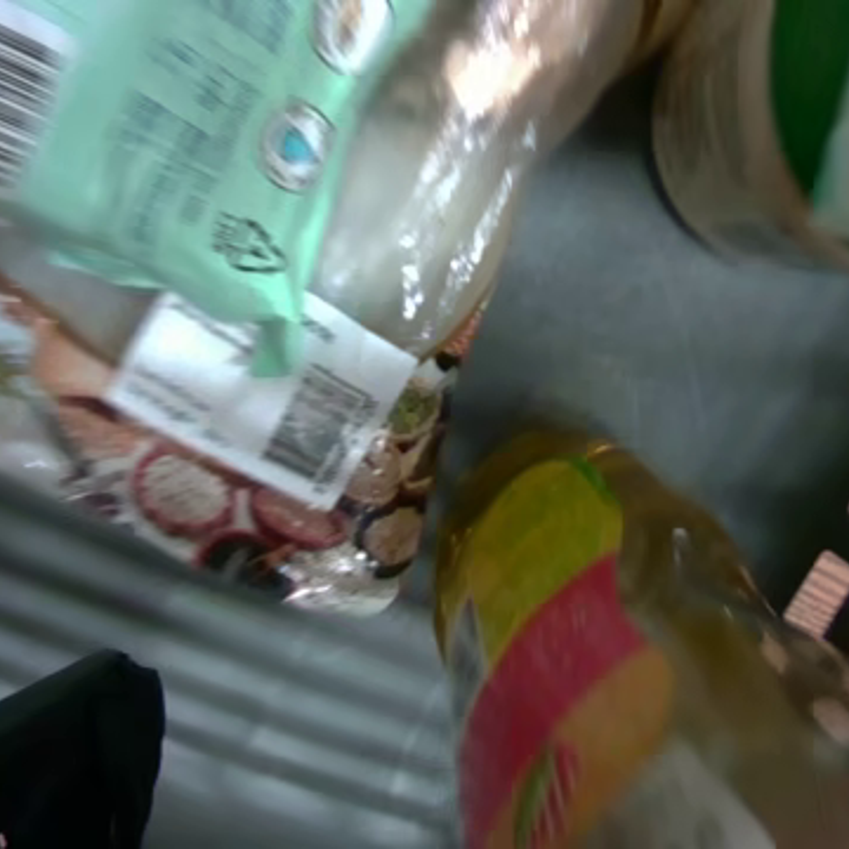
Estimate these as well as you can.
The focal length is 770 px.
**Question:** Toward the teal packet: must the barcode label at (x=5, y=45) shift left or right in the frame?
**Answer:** right

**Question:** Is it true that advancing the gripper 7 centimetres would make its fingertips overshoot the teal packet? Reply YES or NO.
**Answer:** YES.

